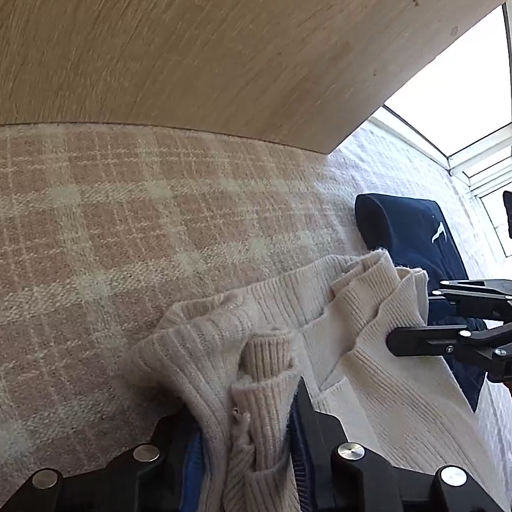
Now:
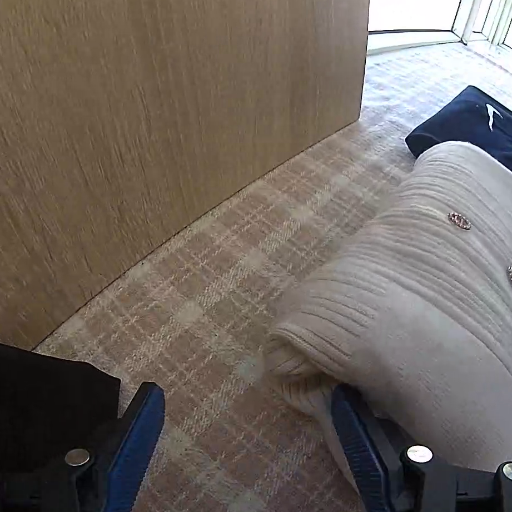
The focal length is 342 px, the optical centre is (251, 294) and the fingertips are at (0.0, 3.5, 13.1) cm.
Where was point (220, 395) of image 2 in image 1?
[44, 293]
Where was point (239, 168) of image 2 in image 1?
[207, 106]
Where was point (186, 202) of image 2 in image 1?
[139, 98]
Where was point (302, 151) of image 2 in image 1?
[264, 140]
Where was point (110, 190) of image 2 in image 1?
[88, 33]
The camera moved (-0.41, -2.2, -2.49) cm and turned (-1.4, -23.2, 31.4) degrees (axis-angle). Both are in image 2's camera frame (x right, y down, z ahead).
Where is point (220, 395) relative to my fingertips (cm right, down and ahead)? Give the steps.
Same point in image 1: (44, 293)
Lens distortion: too large to triangulate
Estimated depth ≈ 15.2 cm
Right of the camera ≈ -1.4 cm
Down from the camera ≈ 4.7 cm
Offset = (right, down, depth) − fingertips = (-1.4, 4.7, 15.2) − (0.0, 3.5, 13.1) = (-1.4, 1.2, 2.1) cm
Is that point where the fingertips would close? no
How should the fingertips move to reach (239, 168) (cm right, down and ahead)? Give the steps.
Same point in image 1: (207, 106)
Lens distortion: too large to triangulate
Estimated depth ≈ 20.6 cm
Right of the camera ≈ -0.7 cm
Down from the camera ≈ -8.0 cm
Offset = (right, down, depth) − fingertips = (-0.7, -8.0, 20.6) − (0.0, 3.5, 13.1) = (-0.7, -11.5, 7.5) cm
Is that point where the fingertips would close? no
